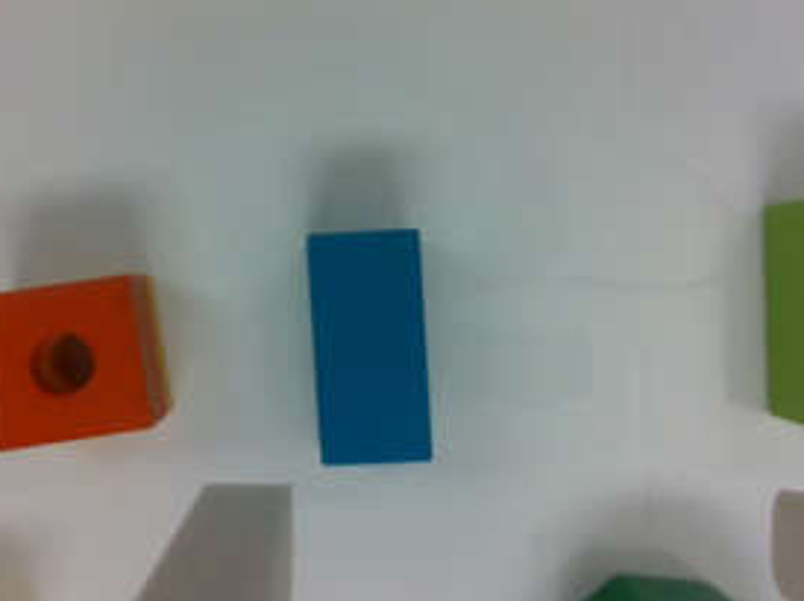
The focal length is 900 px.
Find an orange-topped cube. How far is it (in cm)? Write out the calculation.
Position in the image: (71, 356)
Opposite edges: (60, 286), (84, 434)
Size in the image = √((84 - 60)² + (434 - 286)²) = 150 px
Physical size ≈ 3.8 cm
Distance from the camera = focal length · physical size / size in the image = 900 · 3.8 / 150 = 22.8 cm
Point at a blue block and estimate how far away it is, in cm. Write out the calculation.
Position in the image: (365, 274)
Opposite edges: (362, 232), (378, 463)
Size in the image = √((378 - 362)² + (463 - 232)²) = 232 px
Physical size ≈ 5.9 cm
Distance from the camera = focal length · physical size / size in the image = 900 · 5.9 / 232 = 22.9 cm
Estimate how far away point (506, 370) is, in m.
0.256
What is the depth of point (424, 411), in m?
0.229
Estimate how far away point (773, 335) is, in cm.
25.3
